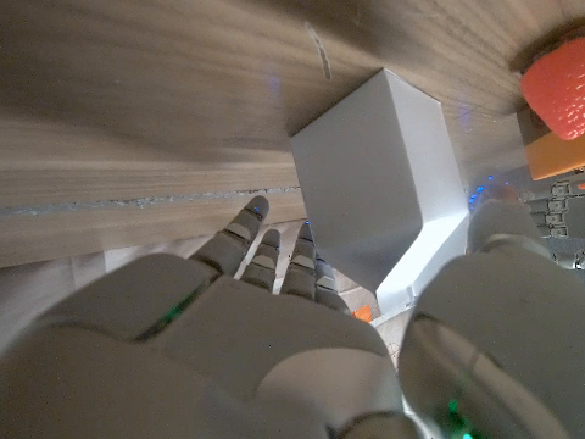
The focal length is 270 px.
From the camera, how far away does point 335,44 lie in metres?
0.111

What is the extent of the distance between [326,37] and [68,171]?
15.6cm

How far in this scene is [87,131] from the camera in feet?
0.456

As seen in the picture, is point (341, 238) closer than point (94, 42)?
No

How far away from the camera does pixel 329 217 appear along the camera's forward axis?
155mm

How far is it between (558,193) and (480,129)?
21.9cm

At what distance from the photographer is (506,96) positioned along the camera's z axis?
0.628 ft

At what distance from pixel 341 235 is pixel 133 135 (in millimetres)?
114

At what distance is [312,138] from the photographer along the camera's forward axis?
0.540 ft

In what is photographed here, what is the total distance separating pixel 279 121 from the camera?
0.535ft

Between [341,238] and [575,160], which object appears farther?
[575,160]

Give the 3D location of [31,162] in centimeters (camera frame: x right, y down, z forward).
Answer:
(-12.5, -2.5, 15.7)

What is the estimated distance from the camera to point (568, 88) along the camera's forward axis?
12.3 cm

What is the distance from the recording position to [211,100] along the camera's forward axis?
13.2 cm

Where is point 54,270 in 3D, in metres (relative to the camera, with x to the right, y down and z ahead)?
(-0.318, 0.065, 0.427)

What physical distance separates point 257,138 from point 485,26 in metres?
0.130
